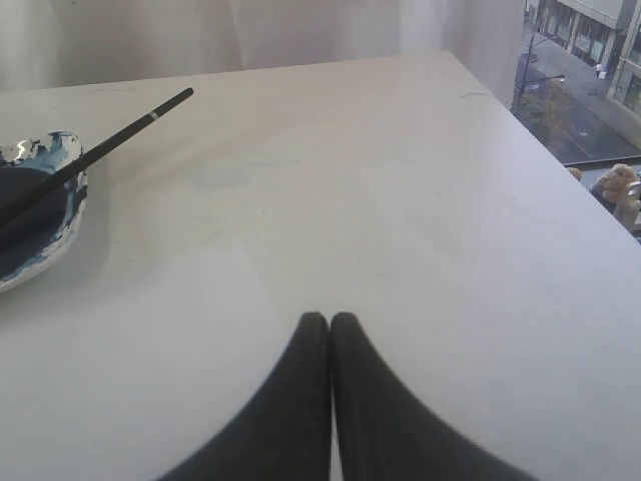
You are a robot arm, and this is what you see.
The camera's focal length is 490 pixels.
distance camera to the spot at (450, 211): 40.4 centimetres
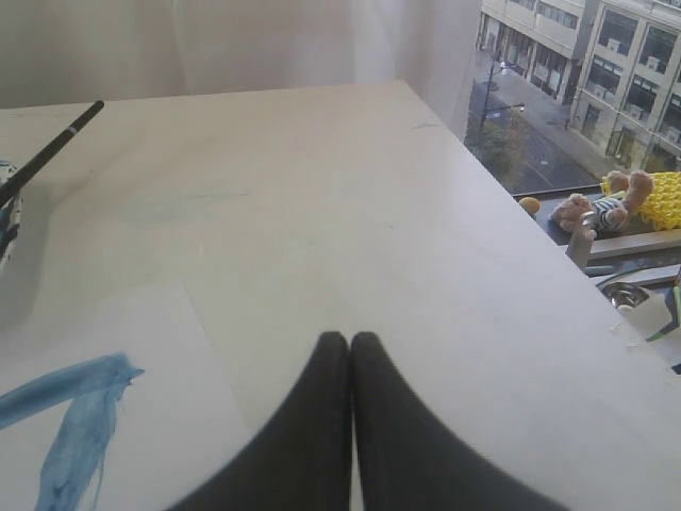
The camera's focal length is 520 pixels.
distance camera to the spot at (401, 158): 54.1 centimetres
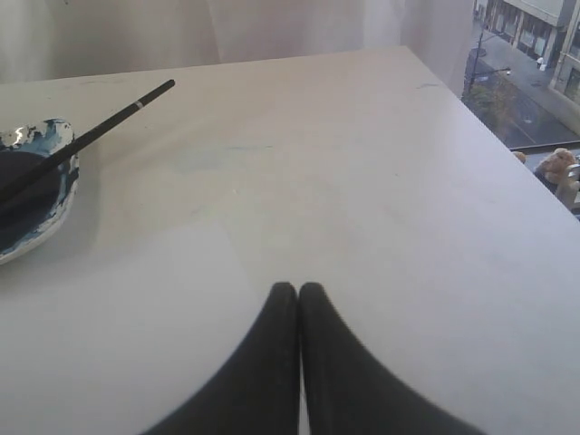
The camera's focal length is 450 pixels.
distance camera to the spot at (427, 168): 43.2 centimetres
